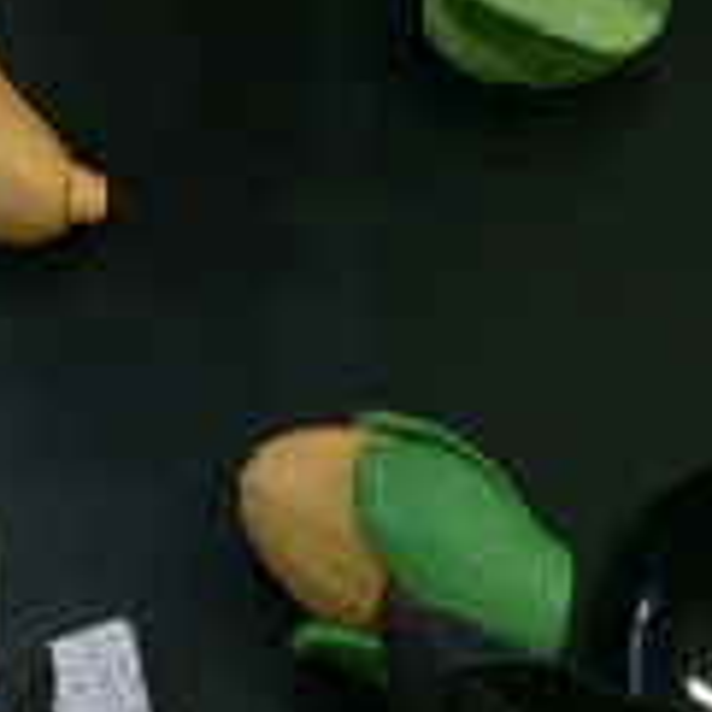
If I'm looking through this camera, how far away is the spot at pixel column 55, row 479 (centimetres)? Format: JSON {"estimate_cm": 21.6}
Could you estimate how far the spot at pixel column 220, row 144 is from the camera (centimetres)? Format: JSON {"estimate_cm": 25.9}
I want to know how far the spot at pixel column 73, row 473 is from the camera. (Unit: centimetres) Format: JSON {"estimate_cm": 21.7}
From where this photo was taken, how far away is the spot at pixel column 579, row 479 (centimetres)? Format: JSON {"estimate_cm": 24.9}
